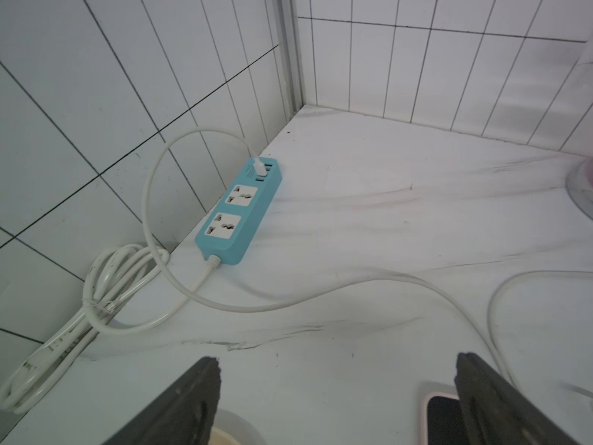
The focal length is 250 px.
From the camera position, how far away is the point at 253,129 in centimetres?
49.9

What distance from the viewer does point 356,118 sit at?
0.480 m

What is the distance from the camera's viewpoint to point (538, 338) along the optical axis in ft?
0.693

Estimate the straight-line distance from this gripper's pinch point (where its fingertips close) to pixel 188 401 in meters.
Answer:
0.046

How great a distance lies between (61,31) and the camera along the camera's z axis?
0.863ft

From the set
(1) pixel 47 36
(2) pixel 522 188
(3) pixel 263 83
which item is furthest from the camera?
(3) pixel 263 83

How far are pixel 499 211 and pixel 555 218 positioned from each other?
66 mm

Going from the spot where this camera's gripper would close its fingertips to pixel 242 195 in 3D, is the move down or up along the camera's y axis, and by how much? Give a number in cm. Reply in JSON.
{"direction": "up", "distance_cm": 8.5}

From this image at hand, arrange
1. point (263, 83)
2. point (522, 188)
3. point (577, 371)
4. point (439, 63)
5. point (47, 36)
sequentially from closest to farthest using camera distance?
point (577, 371) < point (47, 36) < point (522, 188) < point (439, 63) < point (263, 83)

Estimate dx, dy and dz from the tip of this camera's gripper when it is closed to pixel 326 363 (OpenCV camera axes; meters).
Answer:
(0.018, 0.072, 0.135)

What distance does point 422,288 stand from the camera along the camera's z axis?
256mm

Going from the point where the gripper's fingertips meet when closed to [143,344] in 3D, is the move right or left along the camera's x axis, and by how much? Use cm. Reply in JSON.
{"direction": "left", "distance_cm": 16.1}

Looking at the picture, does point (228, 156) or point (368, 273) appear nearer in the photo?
point (368, 273)

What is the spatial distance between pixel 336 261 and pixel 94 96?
1.034ft

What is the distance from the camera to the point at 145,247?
13.03 inches

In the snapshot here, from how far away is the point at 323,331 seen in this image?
0.808 ft

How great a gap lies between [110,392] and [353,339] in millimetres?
225

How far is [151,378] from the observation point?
24.6 cm

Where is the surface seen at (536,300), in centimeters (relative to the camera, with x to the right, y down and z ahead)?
(24.9, 7.6, 23.0)

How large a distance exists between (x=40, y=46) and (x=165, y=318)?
10.27 inches

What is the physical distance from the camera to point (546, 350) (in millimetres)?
204

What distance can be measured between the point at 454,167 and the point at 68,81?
482 mm

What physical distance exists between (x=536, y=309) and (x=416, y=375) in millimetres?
144

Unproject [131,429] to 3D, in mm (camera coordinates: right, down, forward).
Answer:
(-39, 47, 65)

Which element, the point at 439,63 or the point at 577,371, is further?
the point at 439,63

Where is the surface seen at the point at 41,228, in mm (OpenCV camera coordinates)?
(-254, 6, 284)

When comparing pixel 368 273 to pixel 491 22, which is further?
pixel 491 22
